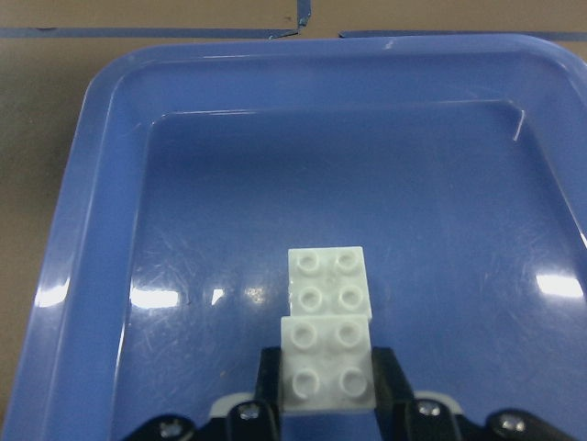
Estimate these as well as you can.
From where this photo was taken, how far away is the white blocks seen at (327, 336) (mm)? approximately 151 mm
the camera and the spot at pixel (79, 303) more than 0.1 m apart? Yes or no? yes
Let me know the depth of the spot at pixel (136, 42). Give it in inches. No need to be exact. approximately 11 in
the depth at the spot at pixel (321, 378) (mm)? approximately 143 mm
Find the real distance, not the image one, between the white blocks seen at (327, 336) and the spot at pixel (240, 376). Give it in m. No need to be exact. approximately 0.05 m
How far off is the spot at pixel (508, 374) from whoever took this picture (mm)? approximately 173 mm
